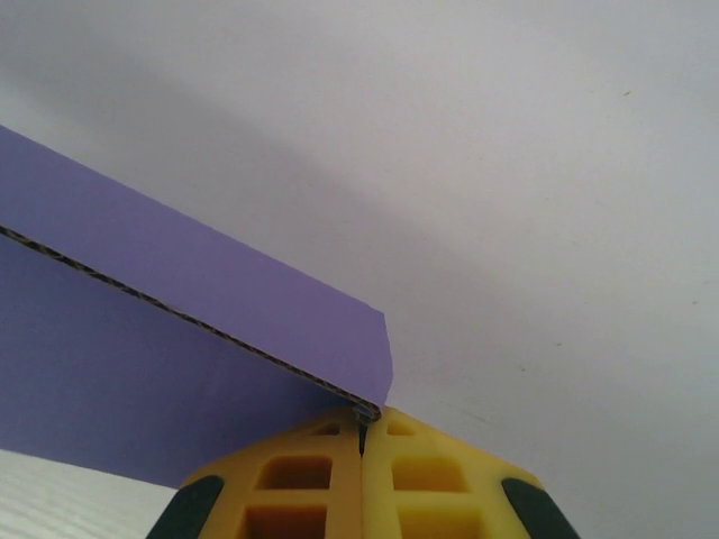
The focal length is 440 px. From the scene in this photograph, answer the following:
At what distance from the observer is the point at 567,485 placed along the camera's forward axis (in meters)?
0.216

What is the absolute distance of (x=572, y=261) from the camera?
24.7cm

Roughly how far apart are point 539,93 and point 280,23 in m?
0.161

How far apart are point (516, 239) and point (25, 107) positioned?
0.252m

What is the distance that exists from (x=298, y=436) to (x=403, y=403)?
0.138m

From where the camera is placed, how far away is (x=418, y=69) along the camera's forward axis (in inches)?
10.02

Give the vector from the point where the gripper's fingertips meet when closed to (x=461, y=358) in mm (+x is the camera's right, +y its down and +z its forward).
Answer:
(48, 9, 126)

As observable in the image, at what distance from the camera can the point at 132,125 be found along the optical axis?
0.210m

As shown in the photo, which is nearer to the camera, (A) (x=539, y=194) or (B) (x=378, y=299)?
(B) (x=378, y=299)

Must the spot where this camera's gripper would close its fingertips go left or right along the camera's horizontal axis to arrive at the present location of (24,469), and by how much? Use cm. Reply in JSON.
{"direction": "left", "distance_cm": 13.2}

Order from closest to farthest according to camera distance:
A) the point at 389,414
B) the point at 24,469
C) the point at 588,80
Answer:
the point at 389,414
the point at 24,469
the point at 588,80

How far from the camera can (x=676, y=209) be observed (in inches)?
10.76

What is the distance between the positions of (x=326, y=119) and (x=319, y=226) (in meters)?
0.060

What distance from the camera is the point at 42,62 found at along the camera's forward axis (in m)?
0.208

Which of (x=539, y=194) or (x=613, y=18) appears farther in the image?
(x=613, y=18)

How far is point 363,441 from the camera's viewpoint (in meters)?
0.076

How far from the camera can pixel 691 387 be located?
0.245m

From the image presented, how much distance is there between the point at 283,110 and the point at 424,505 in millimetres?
212

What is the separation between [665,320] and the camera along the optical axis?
0.252 m

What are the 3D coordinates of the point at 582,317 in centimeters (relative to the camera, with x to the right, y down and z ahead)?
(12.1, 2.7, 24.0)

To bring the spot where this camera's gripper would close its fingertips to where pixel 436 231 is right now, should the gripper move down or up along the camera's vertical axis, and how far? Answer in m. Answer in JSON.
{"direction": "up", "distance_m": 0.055}

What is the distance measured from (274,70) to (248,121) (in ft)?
0.114

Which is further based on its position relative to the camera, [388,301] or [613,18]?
[613,18]

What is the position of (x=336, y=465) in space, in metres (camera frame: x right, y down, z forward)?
(-0.004, 0.031, 0.069)

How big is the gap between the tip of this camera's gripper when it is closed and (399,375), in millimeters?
119

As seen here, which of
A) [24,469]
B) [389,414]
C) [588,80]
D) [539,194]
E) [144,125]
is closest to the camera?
[389,414]

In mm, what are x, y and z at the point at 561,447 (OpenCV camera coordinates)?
(101, 90, 220)
